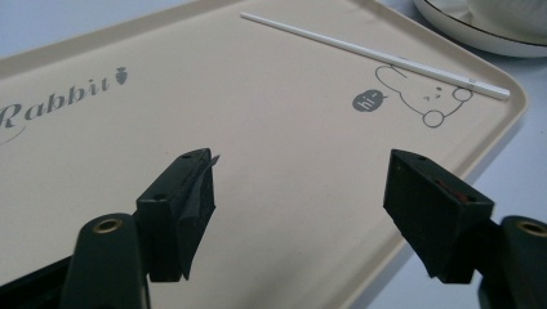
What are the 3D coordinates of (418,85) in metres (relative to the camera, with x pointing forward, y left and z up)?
(0.236, -0.123, 0.059)

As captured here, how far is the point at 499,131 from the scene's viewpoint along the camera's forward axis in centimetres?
19.9

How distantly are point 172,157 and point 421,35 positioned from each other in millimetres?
255

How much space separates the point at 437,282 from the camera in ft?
0.485

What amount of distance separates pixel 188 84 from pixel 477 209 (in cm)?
20.1

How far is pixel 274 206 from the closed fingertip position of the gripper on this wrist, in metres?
0.056

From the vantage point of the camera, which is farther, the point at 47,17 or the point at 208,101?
the point at 47,17

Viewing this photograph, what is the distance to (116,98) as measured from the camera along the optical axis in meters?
0.202

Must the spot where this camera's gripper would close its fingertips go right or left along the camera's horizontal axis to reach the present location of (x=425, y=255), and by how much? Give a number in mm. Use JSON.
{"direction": "right", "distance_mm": 34}

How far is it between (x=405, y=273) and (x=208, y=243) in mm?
107

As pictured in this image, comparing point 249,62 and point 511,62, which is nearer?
point 249,62

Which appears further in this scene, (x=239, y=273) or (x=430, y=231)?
(x=239, y=273)

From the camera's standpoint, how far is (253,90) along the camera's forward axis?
0.715ft

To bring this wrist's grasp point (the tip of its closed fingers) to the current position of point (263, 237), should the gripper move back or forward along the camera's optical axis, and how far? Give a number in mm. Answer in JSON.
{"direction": "forward", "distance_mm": 39}

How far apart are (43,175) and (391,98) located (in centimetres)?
24.5

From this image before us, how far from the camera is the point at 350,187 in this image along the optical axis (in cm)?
17.5

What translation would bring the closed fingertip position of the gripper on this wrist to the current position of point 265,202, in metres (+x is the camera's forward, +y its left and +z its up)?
(0.051, 0.015, -0.021)

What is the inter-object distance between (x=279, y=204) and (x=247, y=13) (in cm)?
20.3

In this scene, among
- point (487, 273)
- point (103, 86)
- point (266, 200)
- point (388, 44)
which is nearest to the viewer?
point (487, 273)

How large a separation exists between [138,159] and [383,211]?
0.505 ft

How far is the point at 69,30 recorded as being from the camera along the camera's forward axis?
0.805ft

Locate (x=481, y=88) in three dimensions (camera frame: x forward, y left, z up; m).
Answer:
(0.232, -0.173, 0.056)

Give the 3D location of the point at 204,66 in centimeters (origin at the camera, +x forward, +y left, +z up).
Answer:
(23.0, 5.7, 7.3)

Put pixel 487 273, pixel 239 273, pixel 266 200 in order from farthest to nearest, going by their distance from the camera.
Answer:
pixel 266 200 > pixel 239 273 > pixel 487 273

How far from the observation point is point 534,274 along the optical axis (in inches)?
1.99

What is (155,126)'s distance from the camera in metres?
0.190

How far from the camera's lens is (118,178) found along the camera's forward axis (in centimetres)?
16.6
